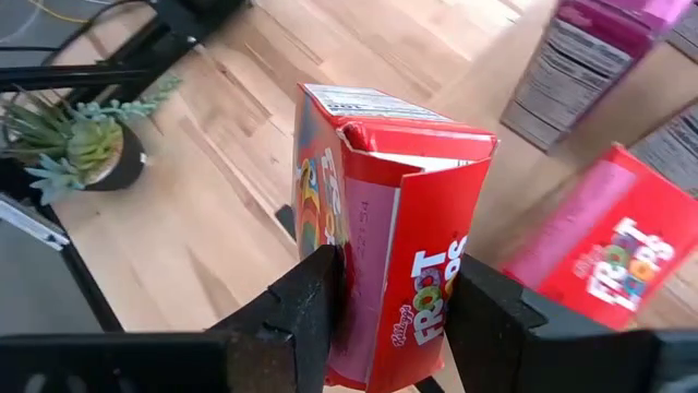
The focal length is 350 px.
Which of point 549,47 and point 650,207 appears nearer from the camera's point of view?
point 650,207

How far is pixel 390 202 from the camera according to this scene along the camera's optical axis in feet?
0.24

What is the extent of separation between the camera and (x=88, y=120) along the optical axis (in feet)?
1.38

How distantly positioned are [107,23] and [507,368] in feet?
2.35

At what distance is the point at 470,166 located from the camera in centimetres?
7.6

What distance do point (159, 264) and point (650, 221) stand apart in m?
0.48

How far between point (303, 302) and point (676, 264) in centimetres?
12.4

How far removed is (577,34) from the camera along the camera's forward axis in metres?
0.15

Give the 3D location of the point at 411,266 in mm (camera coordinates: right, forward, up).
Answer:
(13, 80, -16)

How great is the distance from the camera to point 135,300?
0.44 metres

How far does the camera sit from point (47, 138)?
40.2 cm

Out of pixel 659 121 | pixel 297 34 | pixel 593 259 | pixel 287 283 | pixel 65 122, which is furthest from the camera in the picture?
pixel 297 34

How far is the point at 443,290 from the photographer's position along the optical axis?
0.09 meters

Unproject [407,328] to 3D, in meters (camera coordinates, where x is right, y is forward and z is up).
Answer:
(0.013, 0.087, -0.032)

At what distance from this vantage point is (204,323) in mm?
416

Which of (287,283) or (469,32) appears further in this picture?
(469,32)

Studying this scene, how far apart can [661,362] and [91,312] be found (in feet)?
1.85
